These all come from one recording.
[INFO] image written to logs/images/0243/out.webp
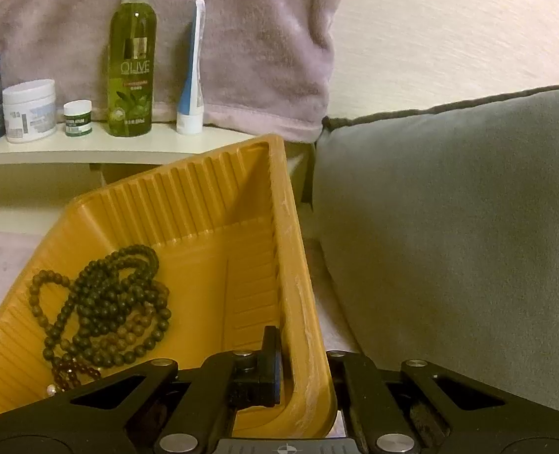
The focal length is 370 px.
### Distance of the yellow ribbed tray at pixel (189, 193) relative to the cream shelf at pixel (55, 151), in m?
approximately 0.145 metres

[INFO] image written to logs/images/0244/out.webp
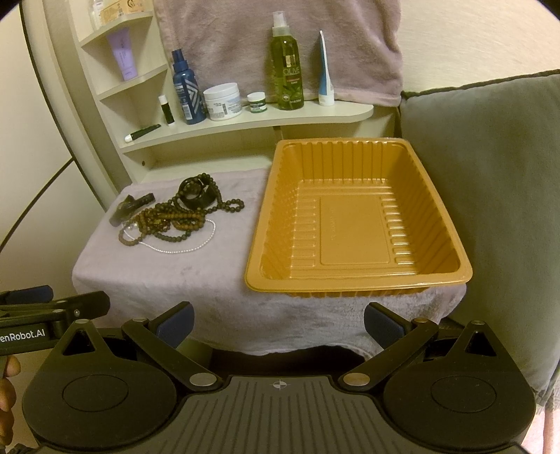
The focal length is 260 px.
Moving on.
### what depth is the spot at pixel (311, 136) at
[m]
approximately 0.476 metres

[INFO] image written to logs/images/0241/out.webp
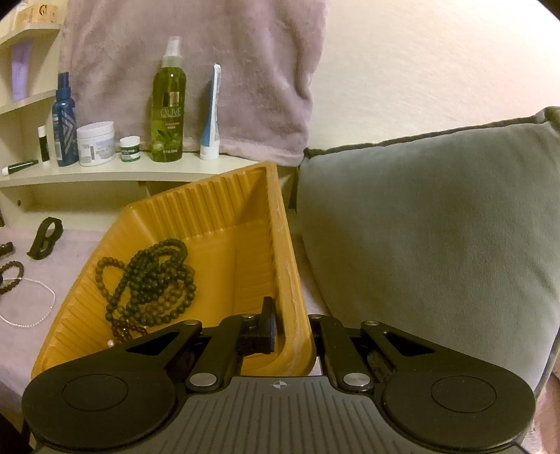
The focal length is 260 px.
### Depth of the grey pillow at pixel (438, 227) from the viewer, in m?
approximately 0.178 metres

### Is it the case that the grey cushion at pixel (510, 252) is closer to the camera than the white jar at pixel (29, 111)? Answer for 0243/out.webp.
yes

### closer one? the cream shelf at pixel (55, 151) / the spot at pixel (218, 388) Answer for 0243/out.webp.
the spot at pixel (218, 388)

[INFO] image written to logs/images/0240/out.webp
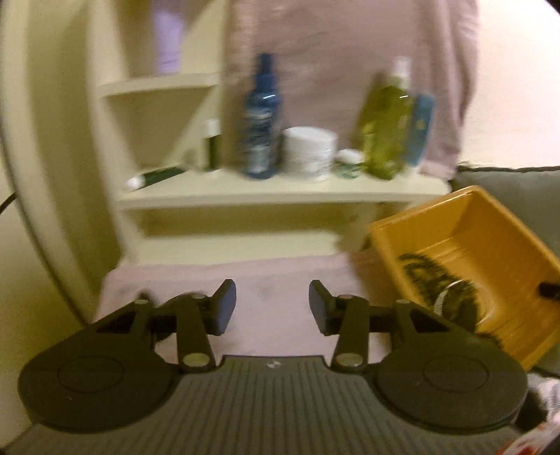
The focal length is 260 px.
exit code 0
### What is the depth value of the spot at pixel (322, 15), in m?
approximately 0.244 metres

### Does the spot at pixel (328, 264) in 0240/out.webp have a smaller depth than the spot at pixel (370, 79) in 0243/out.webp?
yes

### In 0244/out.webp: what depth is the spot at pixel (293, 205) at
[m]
approximately 0.370 metres

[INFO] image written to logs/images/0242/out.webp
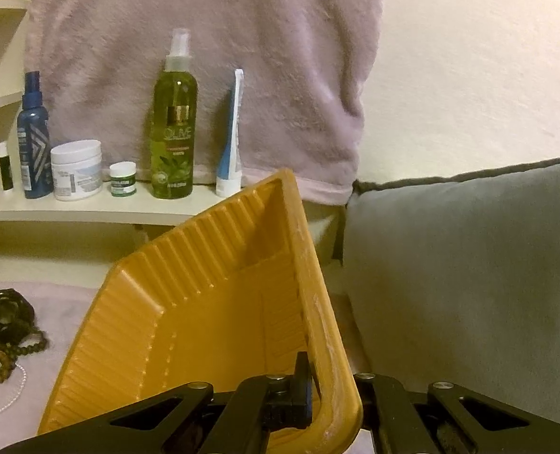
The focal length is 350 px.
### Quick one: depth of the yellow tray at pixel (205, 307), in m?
approximately 0.294 metres

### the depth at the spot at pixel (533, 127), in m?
approximately 0.425 metres

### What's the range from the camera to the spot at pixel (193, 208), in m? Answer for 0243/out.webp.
approximately 0.322 metres

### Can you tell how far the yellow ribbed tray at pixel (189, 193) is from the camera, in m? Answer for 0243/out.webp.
approximately 0.317 metres

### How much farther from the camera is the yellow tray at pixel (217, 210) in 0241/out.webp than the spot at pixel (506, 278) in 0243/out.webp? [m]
0.142 metres

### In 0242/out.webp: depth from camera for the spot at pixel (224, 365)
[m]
approximately 0.222 metres

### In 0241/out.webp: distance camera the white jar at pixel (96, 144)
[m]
approximately 0.280 metres

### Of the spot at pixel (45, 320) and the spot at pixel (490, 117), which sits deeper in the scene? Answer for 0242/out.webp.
the spot at pixel (490, 117)

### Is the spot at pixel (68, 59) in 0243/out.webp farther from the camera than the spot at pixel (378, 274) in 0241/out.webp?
yes

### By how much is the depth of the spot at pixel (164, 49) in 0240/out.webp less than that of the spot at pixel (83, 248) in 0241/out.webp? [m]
0.082 metres

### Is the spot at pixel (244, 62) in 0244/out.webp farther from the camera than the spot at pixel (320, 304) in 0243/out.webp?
yes

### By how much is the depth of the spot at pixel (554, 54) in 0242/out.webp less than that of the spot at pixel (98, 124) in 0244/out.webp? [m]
0.107 metres

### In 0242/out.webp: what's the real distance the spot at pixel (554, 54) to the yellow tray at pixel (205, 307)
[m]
approximately 0.584 metres

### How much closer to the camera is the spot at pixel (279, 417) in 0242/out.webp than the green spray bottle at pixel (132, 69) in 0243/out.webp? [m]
0.226 metres

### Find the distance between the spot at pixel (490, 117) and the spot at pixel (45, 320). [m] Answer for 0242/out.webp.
approximately 0.609 metres

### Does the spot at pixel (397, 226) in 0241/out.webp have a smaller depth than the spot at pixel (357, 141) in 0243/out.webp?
yes

